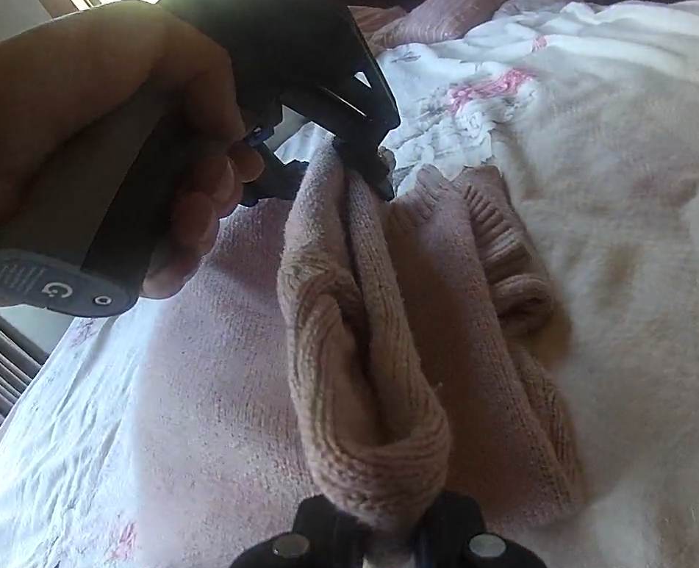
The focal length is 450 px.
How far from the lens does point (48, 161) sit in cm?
8.0

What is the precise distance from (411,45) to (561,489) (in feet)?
3.424

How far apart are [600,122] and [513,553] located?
325mm

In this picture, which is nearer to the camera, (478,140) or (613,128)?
(613,128)

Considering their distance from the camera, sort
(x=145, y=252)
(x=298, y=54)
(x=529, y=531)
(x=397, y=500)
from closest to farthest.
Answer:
(x=397, y=500) → (x=145, y=252) → (x=529, y=531) → (x=298, y=54)

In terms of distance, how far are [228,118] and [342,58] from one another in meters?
0.077

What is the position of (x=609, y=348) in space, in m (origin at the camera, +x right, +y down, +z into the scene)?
(0.107, 0.024, 0.164)

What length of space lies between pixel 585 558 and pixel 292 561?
0.104m

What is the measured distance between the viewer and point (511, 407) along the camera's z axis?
0.487 ft

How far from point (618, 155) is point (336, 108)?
0.189 metres

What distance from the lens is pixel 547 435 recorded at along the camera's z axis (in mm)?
147

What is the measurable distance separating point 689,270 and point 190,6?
0.232m

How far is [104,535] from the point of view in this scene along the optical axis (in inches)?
11.57

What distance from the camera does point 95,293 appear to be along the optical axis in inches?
3.99

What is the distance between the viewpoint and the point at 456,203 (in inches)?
10.07

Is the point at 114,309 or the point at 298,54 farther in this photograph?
the point at 298,54

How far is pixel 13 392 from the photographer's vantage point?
3.921 ft

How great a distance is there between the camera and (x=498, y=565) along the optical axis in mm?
62

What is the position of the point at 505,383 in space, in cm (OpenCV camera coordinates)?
(5.7, 3.6, 15.7)

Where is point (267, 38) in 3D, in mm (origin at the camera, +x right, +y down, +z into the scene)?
(-31, -91, 148)

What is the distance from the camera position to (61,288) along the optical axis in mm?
96

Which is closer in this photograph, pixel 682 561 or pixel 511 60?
pixel 682 561

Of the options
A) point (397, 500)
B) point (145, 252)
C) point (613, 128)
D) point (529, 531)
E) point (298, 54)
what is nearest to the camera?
point (397, 500)
